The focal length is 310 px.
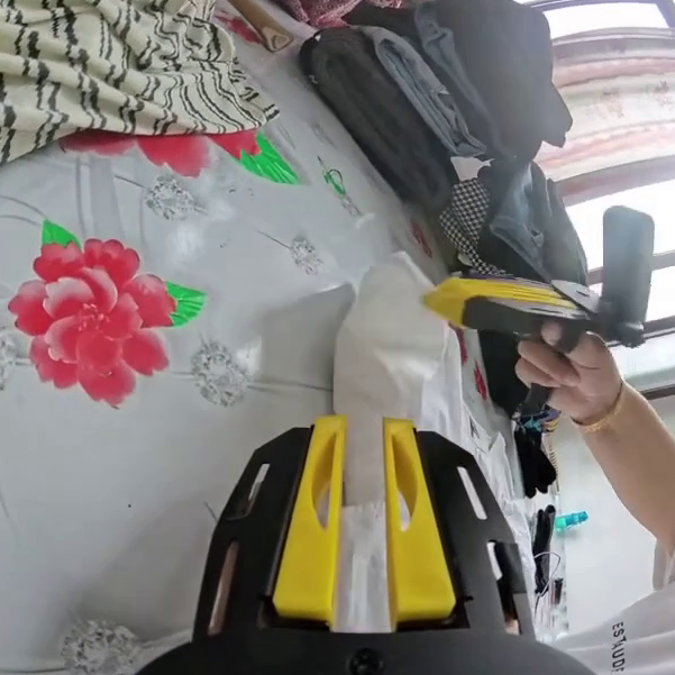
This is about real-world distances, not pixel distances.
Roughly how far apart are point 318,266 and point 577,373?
220 millimetres

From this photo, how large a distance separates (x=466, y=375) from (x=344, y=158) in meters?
0.391

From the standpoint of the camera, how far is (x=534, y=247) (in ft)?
1.572

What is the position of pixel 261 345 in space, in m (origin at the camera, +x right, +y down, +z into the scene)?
(-0.045, 0.004, 0.187)

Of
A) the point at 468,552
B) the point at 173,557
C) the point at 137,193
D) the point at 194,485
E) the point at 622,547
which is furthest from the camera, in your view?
the point at 622,547

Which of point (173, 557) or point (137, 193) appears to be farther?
point (137, 193)

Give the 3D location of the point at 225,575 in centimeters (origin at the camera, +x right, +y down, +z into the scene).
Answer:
(-2.8, 5.2, 5.6)

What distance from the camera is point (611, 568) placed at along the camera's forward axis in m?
1.018

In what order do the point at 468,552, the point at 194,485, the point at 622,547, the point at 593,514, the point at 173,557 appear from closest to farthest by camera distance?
the point at 468,552, the point at 173,557, the point at 194,485, the point at 622,547, the point at 593,514

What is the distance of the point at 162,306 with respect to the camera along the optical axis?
0.145 metres

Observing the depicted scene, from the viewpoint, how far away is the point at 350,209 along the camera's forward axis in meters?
0.354

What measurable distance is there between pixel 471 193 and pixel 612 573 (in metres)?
2.079

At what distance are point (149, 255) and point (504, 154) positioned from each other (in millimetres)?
629

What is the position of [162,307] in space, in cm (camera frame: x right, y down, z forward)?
(-8.5, -1.8, 14.5)

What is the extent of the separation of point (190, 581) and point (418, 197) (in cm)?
59.3

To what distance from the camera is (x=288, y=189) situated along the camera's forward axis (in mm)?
266

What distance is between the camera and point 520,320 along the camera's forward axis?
0.172 metres

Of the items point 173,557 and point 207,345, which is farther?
point 207,345

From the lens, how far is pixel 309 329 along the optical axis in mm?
228

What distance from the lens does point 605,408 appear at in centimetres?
20.7

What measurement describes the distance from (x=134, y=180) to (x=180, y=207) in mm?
32

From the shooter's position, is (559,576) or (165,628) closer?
(165,628)

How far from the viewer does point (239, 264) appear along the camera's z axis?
196mm
